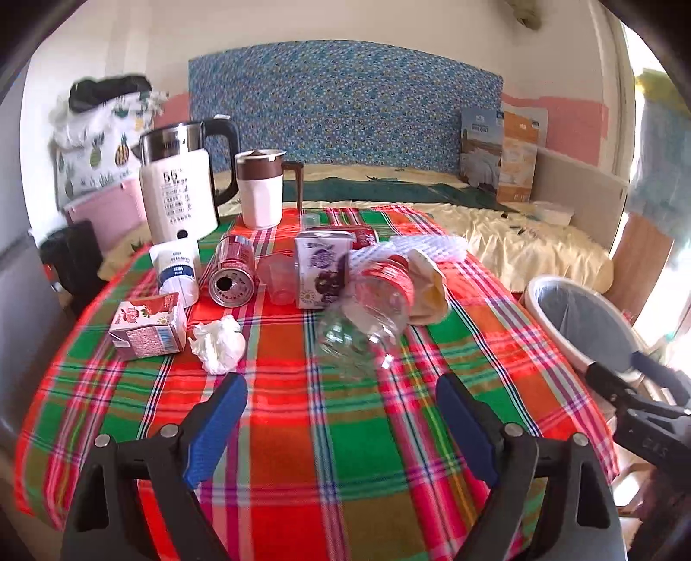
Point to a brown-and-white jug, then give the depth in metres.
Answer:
(261, 190), 0.404 metres

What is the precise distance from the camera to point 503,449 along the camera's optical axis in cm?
6.0

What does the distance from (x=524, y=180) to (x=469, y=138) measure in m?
0.408

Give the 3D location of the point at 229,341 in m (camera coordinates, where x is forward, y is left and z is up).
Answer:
(0.189, 0.086, -0.031)

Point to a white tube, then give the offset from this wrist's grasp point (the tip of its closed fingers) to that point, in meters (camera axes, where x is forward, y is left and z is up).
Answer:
(177, 272), offset (0.107, 0.172, 0.065)

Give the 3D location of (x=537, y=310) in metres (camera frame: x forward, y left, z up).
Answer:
(0.270, -0.247, -0.011)

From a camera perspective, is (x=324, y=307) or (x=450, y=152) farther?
(x=450, y=152)

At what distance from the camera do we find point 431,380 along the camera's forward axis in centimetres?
19.7

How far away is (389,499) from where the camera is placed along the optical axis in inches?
4.83

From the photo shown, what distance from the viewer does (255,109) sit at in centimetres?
116.6

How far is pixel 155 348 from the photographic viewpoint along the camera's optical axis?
194 millimetres

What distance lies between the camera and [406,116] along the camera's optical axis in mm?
1256

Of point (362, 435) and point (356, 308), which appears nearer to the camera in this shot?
point (362, 435)

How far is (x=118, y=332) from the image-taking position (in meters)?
0.171

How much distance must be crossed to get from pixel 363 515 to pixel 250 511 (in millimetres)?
65

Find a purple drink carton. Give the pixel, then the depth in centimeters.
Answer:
[322, 274], 24.6 centimeters

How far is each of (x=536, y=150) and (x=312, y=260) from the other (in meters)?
1.557

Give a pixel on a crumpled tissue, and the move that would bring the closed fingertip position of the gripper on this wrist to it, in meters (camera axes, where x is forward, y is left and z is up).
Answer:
[218,343], offset (0.054, 0.093, 0.003)

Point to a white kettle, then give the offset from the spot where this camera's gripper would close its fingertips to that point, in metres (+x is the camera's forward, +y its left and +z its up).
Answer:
(177,190), offset (0.220, 0.273, 0.219)

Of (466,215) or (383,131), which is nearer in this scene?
(466,215)

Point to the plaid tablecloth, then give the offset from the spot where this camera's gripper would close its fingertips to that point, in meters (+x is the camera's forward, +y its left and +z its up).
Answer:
[346,432], offset (0.031, -0.003, -0.052)

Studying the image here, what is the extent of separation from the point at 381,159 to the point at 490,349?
1.496 metres

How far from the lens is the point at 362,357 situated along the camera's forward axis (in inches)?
7.00
